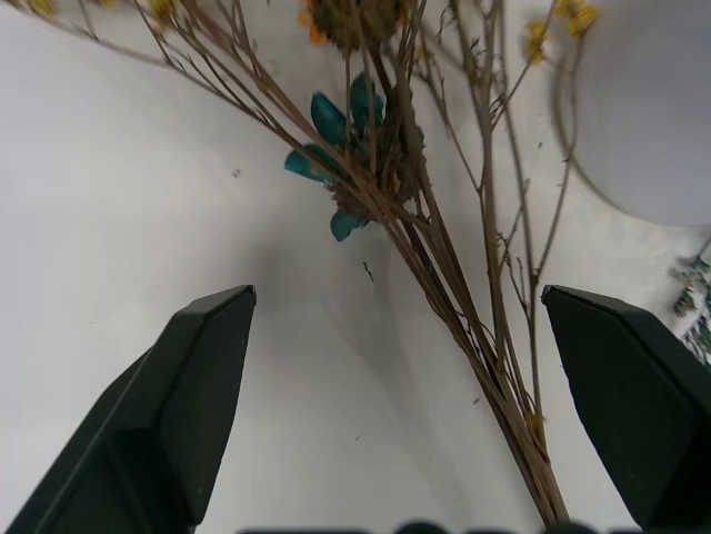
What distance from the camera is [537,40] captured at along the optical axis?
0.503 feet

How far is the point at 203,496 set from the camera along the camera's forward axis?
7.3 cm

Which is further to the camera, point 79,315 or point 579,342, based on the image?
point 79,315

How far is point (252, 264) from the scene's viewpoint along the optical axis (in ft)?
0.46

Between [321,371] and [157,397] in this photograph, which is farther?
[321,371]

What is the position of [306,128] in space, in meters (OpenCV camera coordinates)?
(-0.016, -0.043, 0.133)

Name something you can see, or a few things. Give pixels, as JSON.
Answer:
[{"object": "teal tie", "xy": [330, 121]}]

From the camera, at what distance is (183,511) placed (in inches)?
2.65

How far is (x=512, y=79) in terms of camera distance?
158mm

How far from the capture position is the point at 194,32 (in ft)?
0.43

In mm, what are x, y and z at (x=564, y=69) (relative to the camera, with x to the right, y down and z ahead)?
(77, -75, 161)

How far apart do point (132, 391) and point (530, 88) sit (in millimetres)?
159

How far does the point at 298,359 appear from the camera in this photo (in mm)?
139

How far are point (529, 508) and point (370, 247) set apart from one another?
102 mm

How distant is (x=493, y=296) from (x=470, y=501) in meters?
0.07

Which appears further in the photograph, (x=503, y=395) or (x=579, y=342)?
(x=503, y=395)

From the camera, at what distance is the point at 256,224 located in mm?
141

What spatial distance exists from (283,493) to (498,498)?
7.1 cm
